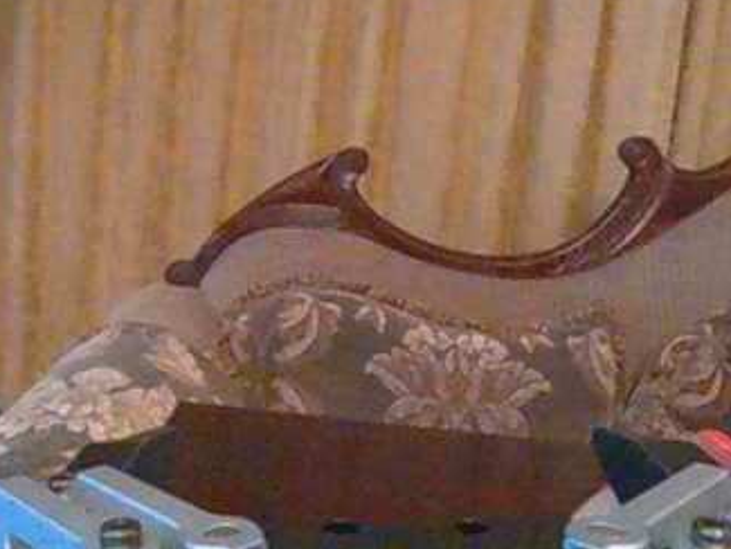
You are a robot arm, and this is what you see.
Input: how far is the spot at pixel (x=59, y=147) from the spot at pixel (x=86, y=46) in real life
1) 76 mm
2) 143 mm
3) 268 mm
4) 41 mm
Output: 3
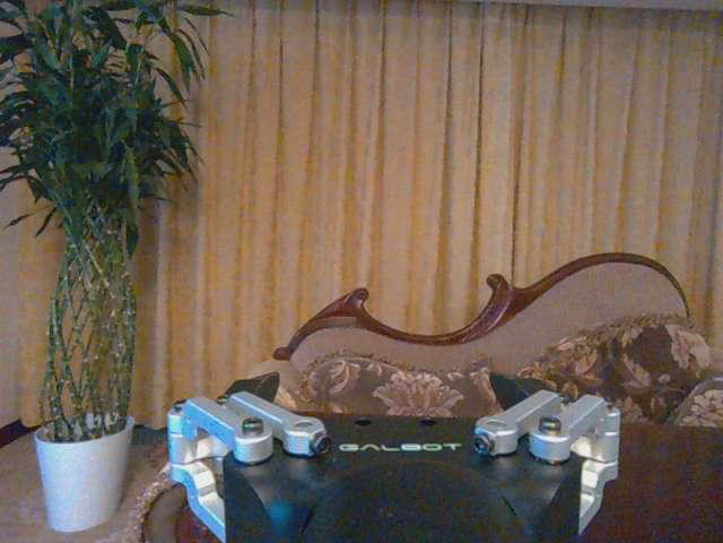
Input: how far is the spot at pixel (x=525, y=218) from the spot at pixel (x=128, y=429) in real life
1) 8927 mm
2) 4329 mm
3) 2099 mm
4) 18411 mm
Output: 3
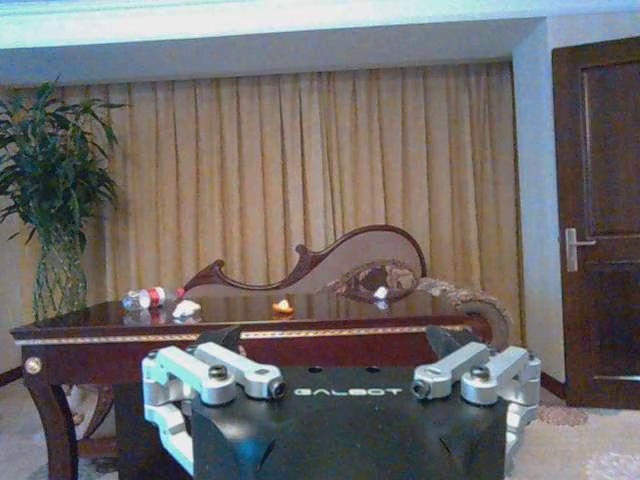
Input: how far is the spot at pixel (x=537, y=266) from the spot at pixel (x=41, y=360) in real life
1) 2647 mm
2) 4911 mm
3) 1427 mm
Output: 1
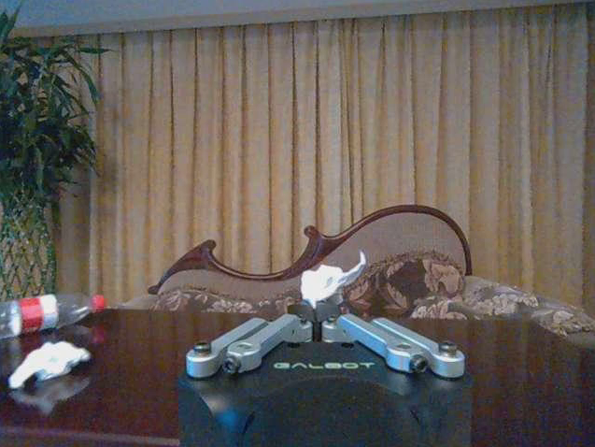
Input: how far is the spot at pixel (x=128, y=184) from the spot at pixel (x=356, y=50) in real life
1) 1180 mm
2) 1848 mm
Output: 2
